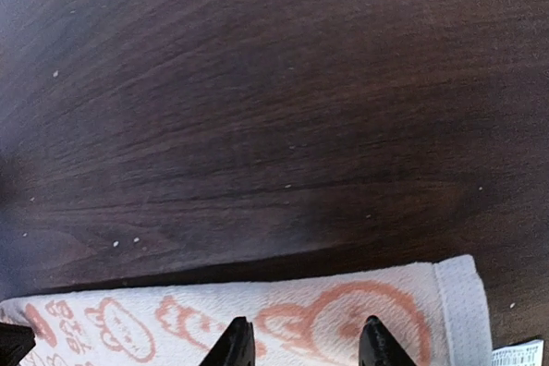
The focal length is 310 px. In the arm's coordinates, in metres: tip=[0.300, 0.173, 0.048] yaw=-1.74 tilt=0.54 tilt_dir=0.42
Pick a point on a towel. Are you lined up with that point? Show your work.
Towel: pixel (126, 336)
Going straight down, the gripper lands at: (329, 296)
Offset right in the picture ≈ -0.136 m
Offset up in the picture ≈ -0.057 m
Picture right, in the arm's axes = (cos(yaw), sin(yaw)) = (cos(-1.74), sin(-1.74)) = (-0.168, -0.986)
Picture up, in the arm's axes = (-sin(yaw), cos(yaw)) = (0.986, -0.168)
Move = offset right * picture right + offset up * picture up = -0.136 * (-0.168, -0.986) + (-0.057) * (0.986, -0.168) = (-0.033, 0.144) m
New position = tip + move = (0.300, 0.173) + (-0.033, 0.144) = (0.267, 0.317) m
Distance to move = sqrt((-0.033)^2 + 0.144^2) = 0.148 m
Lined up (within 0.02 m)? 0.148 >= 0.02, so no
